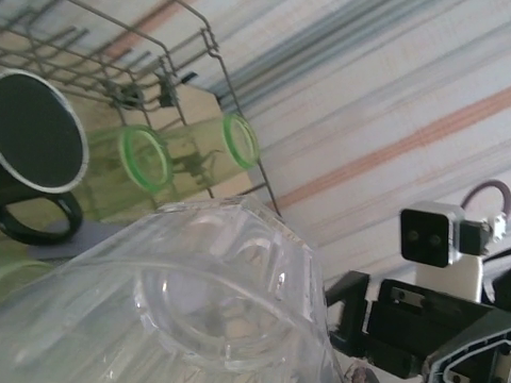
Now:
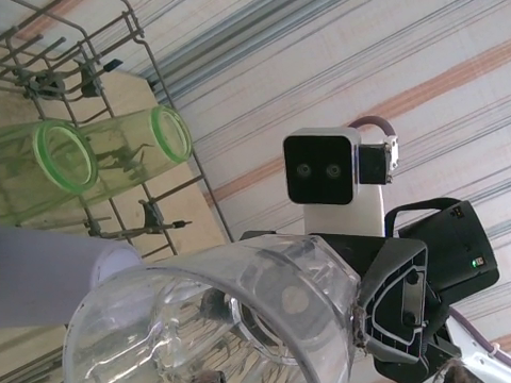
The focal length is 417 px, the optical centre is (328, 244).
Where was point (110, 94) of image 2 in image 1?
[183, 104]
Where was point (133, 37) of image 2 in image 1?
[208, 52]
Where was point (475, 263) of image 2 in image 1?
moved
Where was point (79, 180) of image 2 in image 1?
[156, 180]
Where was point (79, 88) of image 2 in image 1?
[157, 99]
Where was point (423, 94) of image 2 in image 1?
[485, 109]
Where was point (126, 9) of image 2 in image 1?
[204, 25]
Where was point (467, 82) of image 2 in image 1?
out of view
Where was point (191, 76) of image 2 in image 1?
[255, 91]
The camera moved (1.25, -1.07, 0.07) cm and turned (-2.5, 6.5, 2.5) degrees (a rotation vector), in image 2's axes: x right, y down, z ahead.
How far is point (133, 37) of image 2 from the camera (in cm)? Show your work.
Match in image 1: (208, 52)
Lens distortion: small
Corrected for the turn = (208, 52) rotated by (2.5, -6.5, -2.5) degrees = (142, 28)
Parallax in x = 142 − 133 = 9 px, too small to triangulate
Depth ≈ 48.7 cm
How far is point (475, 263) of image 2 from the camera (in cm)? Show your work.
Match in image 1: it moved, so can't triangulate
Depth ≈ 30.0 cm
